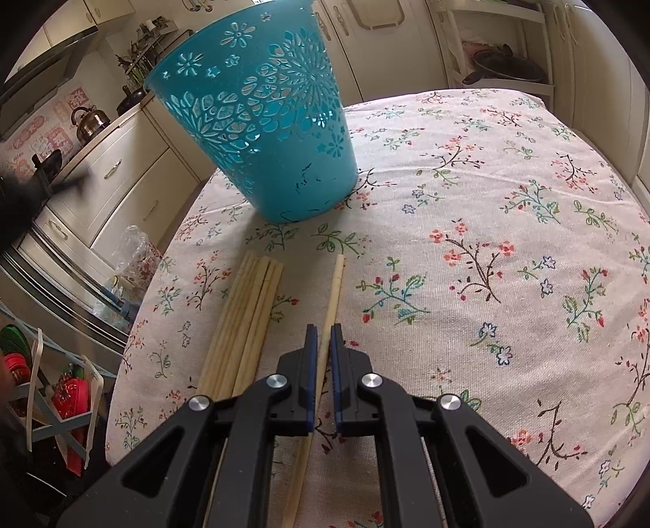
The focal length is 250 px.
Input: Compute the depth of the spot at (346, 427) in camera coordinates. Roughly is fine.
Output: 7 cm
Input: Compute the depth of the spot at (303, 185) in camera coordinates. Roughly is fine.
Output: 17 cm
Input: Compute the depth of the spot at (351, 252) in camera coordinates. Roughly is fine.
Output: 16 cm
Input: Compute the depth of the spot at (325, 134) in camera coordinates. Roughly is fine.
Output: 15 cm
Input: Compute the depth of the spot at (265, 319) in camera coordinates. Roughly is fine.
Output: 15 cm
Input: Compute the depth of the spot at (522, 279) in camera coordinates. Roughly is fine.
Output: 11 cm
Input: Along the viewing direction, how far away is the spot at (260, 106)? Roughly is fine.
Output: 12 cm
